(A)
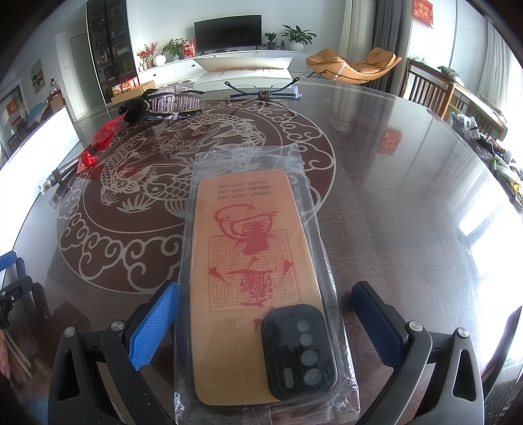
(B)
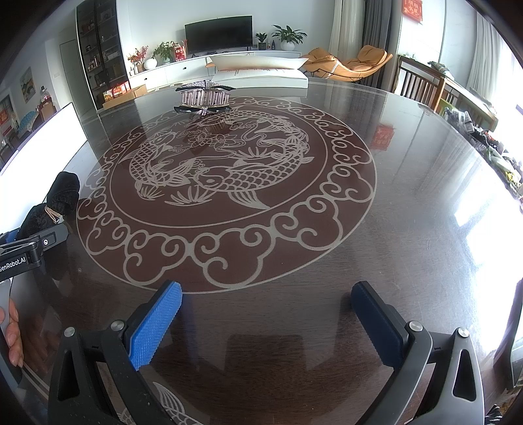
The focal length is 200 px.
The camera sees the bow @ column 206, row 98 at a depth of 23.2 cm.
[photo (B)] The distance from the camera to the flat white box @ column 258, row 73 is 33.4 cm.
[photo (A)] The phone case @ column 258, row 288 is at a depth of 9.5 cm.
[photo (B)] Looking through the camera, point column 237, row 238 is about 13.3 cm away.
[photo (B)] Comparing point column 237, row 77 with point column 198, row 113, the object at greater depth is point column 237, row 77.
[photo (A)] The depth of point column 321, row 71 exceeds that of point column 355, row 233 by 129.2 cm.
